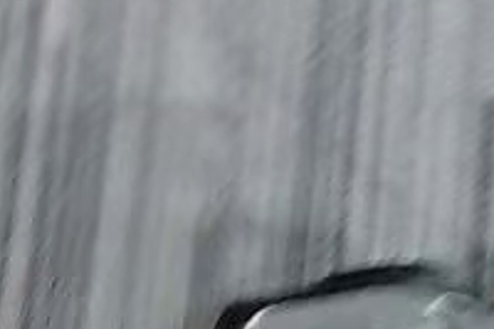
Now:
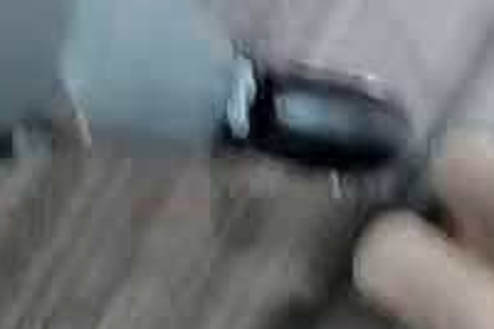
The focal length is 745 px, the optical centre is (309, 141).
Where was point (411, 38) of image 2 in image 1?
[420, 207]
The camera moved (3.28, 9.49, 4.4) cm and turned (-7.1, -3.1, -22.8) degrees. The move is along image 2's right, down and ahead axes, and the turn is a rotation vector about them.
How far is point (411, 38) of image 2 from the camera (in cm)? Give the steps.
In image 1: (420, 207)
Lens distortion: small
With the camera's turn undone = (420, 207) rotated by (7.1, 3.1, 22.8) degrees = (443, 163)
Shift in y = 163 - 38 = 125 px
Pixels from centre = 163 - 141 = 22 px
Depth = (focal length * move down - pixels from centre * move ahead) / shift = (745 * 9.49 - 22 * 4.4) / 125 = (7070.05 - 96.8) / 125 = 6973.25 / 125 = 55.8 cm
